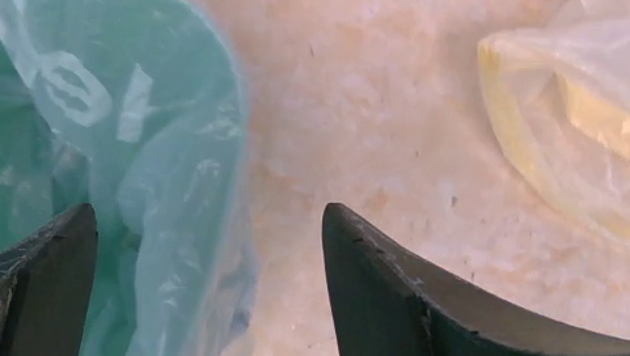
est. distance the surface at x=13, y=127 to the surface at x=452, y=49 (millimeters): 328
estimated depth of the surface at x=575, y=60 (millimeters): 389
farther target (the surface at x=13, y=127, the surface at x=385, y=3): surface at x=385, y=3
